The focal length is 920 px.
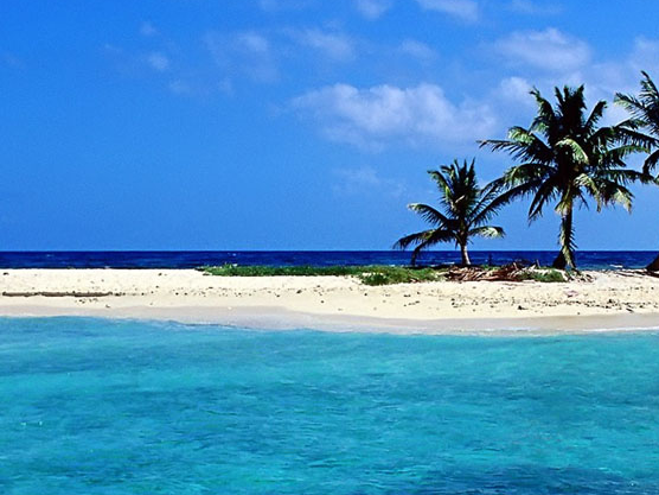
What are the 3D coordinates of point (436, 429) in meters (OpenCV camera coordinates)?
(1.28, 2.15, 10.97)

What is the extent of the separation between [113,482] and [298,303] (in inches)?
725

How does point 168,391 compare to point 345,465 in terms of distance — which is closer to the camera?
point 345,465

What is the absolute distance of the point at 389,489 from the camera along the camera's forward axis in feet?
27.9

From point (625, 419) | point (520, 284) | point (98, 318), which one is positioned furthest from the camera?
point (520, 284)

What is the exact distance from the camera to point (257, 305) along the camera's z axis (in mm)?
27193

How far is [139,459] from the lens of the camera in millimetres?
9717

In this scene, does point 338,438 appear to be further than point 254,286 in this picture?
No

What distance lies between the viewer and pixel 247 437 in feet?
35.0

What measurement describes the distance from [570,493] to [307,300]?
65.2 ft

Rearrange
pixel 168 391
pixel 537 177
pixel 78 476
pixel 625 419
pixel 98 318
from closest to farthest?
pixel 78 476, pixel 625 419, pixel 168 391, pixel 98 318, pixel 537 177

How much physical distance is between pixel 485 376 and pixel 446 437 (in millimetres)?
4385

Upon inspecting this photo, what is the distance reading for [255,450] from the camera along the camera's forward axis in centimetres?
1002

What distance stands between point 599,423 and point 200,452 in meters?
4.81

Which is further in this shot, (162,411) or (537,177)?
(537,177)

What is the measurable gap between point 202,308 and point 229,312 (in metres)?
1.54

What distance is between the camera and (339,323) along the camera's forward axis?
887 inches

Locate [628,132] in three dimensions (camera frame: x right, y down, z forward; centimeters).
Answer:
(1320, -505, 3973)

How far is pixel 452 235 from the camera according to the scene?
42.2 meters

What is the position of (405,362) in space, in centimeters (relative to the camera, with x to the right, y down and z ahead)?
(135, 202, 1627)

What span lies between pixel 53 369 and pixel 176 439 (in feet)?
20.1

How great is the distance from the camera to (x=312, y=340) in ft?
64.2

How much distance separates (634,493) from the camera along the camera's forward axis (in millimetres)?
8232
